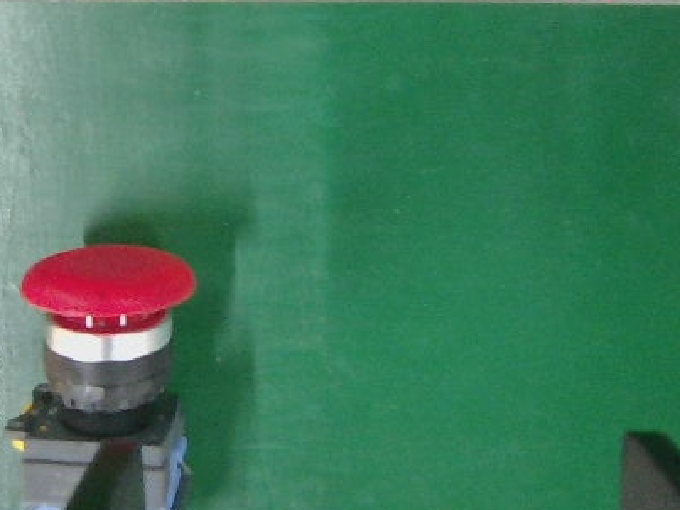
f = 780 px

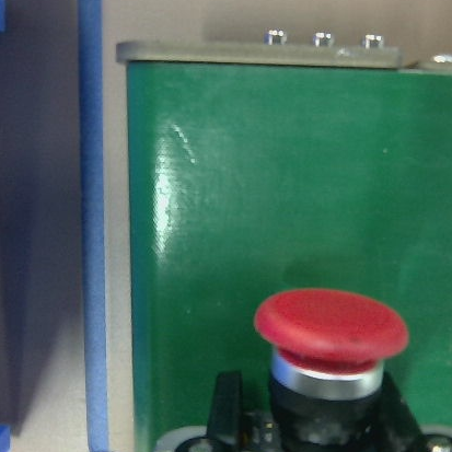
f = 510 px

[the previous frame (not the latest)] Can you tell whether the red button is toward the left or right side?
left
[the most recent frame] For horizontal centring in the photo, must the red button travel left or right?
left
